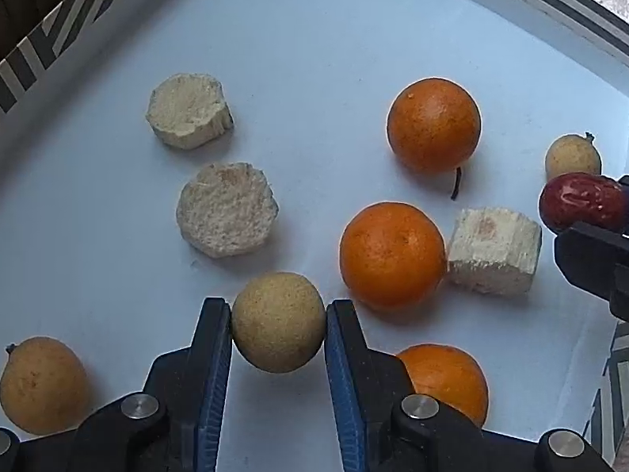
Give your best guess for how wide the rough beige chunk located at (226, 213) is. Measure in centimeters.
2.9 centimeters
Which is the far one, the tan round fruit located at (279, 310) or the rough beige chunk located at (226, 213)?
the rough beige chunk
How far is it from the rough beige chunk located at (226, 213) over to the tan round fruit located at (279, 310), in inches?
1.6 inches
